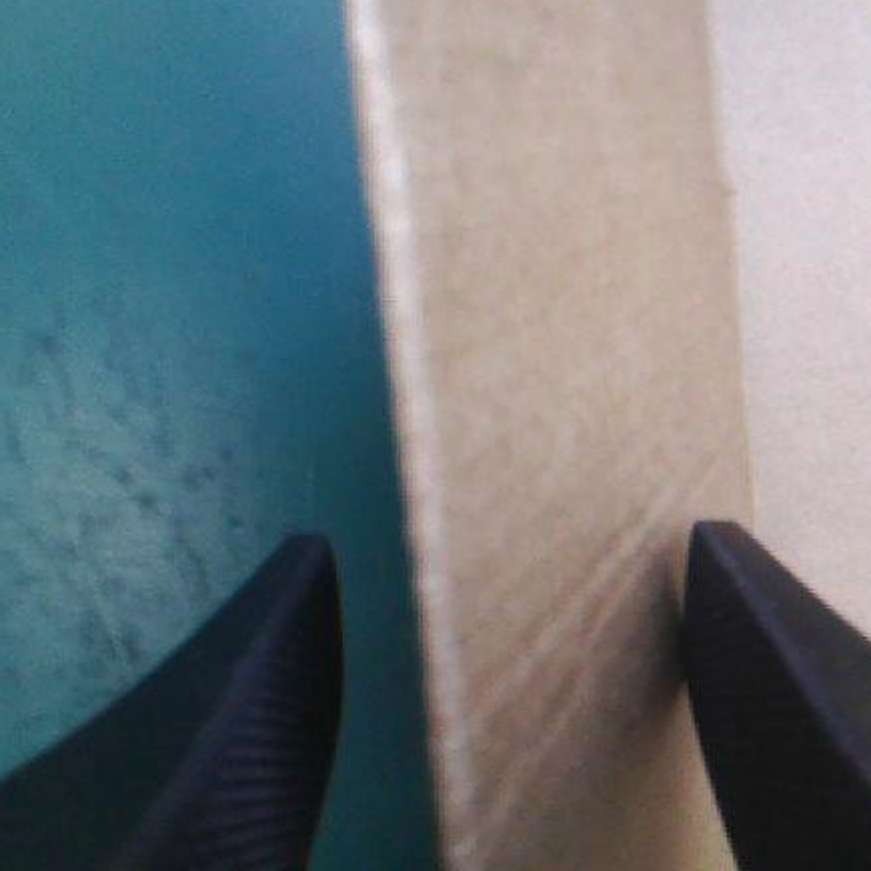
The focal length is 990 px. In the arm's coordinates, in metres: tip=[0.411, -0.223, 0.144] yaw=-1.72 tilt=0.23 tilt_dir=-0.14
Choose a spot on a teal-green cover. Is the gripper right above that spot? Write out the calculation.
Teal-green cover: at (131, 371)
Going straight down, the gripper lands at: (511, 467)
Offset right in the picture ≈ -0.070 m
Offset up in the picture ≈ 0.019 m
Picture right, in the arm's axes = (cos(yaw), sin(yaw)) = (cos(-1.72), sin(-1.72)) = (-0.149, -0.989)
Picture up, in the arm's axes = (-sin(yaw), cos(yaw)) = (0.989, -0.149)
Move = offset right * picture right + offset up * picture up = -0.070 * (-0.149, -0.989) + 0.019 * (0.989, -0.149) = (0.029, 0.066) m
Target = tip + move = (0.411, -0.223) + (0.029, 0.066) = (0.440, -0.157) m
Length of the move = sqrt(0.029^2 + 0.066^2) = 0.072 m
Lined up (within 0.02 m)? 0.072 >= 0.02, so no
